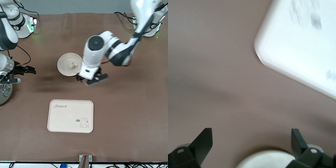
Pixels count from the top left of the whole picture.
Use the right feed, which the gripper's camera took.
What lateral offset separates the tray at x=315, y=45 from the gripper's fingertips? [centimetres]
right: 14 centimetres
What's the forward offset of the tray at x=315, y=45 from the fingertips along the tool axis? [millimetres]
166 millimetres
